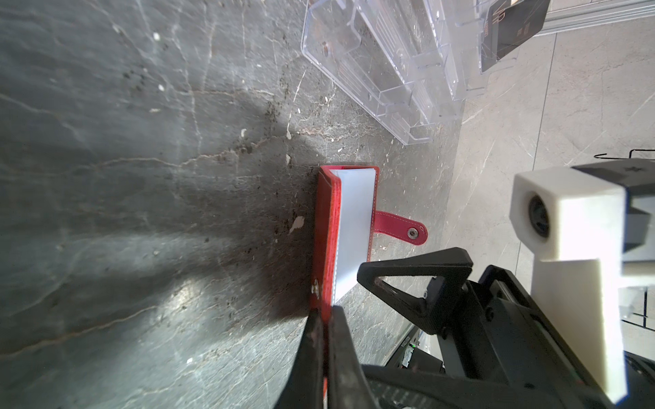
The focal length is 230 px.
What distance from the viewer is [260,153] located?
114mm

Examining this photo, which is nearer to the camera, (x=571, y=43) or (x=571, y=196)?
(x=571, y=196)

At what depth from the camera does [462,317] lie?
0.163 m

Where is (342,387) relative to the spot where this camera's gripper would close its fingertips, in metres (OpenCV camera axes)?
(0.005, -0.004, -0.035)

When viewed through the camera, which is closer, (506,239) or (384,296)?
(384,296)

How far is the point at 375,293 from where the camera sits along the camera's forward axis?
17.5 centimetres

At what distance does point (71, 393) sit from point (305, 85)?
0.147 meters

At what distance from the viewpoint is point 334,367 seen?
66 mm

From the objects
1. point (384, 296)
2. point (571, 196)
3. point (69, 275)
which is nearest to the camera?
point (69, 275)

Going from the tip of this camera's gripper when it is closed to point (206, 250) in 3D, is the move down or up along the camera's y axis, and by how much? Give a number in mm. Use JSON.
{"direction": "up", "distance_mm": 28}

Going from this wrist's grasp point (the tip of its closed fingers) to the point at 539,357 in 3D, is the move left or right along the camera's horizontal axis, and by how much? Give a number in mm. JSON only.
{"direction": "right", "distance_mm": 91}

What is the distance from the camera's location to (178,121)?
0.083 meters

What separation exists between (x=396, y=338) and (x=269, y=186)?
1.267 ft

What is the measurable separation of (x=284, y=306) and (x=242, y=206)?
0.232ft

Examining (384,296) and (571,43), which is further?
(571,43)

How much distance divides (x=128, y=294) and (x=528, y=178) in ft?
0.570

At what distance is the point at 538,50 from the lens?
614mm

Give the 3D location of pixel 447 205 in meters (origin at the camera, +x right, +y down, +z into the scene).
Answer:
(0.334, 0.031, 0.639)

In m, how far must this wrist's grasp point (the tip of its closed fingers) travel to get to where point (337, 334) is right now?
0.019

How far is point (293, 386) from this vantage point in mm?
59

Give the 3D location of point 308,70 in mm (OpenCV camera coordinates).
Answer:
(-11, -67, 133)

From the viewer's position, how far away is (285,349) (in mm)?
150

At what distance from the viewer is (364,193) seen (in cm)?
19.8

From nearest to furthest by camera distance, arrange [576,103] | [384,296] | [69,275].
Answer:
[69,275], [384,296], [576,103]

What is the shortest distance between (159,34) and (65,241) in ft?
0.215

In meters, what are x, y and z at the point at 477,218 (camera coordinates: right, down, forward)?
(0.433, 0.066, 0.662)
